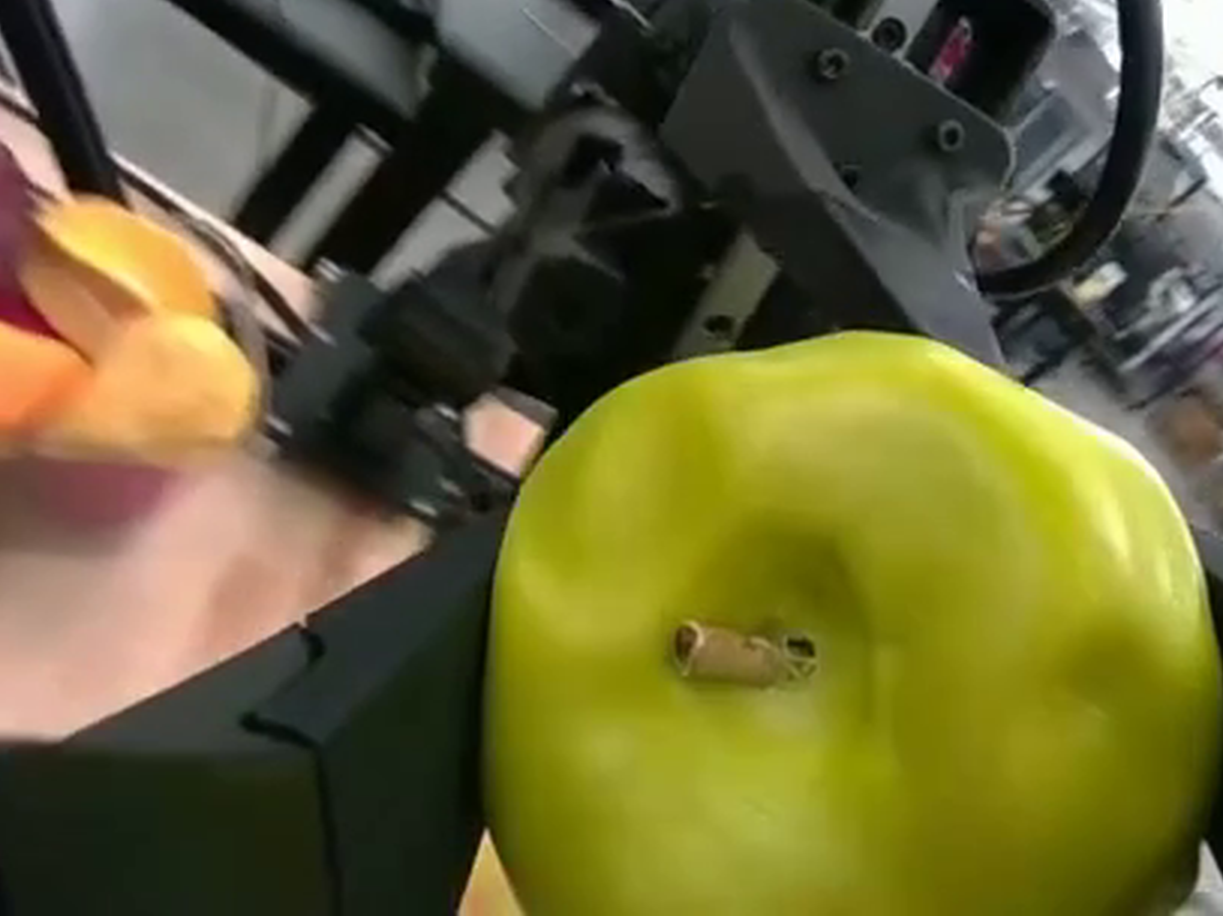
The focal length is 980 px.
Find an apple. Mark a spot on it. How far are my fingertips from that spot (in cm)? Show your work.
Where the fingertips would meet: at (833, 546), depth ~ 10.9 cm
Apple: at (851, 692), depth ~ 7.9 cm
Ahead = object depth - fingertip depth = 7.9 - 10.9 = -3.0 cm
Right of the fingertips ~ -0.1 cm
Down from the fingertips ~ 0.7 cm
Distance = sqrt(ahead**2 + right**2 + down**2) = sqrt((-3.0)**2 + (-0.1)**2 + 0.7**2) = 3.1 cm
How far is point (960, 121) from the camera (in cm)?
16.7
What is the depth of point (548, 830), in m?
0.078
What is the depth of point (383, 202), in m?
1.028
